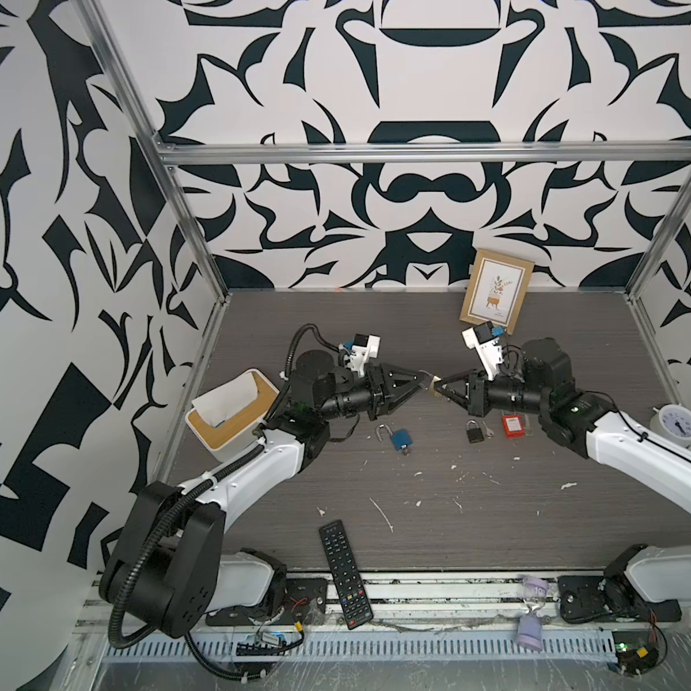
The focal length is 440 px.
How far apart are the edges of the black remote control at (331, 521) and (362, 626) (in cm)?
17.8
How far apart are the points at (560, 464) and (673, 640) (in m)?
0.328
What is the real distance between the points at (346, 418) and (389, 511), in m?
0.259
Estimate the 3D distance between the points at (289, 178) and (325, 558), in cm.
81.8
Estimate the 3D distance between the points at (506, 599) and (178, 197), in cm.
109.4
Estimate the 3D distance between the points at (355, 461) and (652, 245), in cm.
94.5
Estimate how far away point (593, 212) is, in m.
1.104
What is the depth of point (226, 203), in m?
1.064
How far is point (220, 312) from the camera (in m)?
1.238
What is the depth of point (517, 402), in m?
0.679
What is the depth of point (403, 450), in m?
0.931
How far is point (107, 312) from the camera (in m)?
0.819
